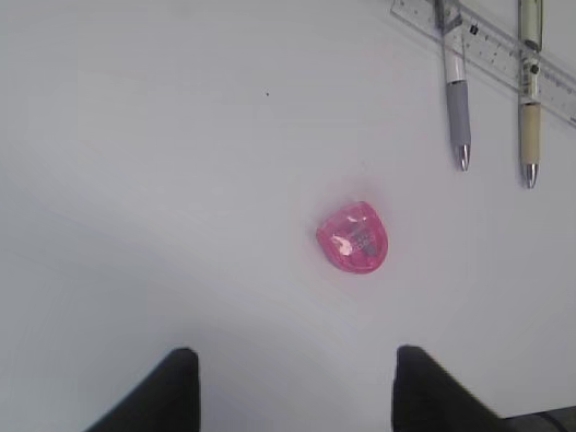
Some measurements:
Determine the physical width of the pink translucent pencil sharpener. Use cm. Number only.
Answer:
3.9
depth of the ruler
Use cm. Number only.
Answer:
34.8
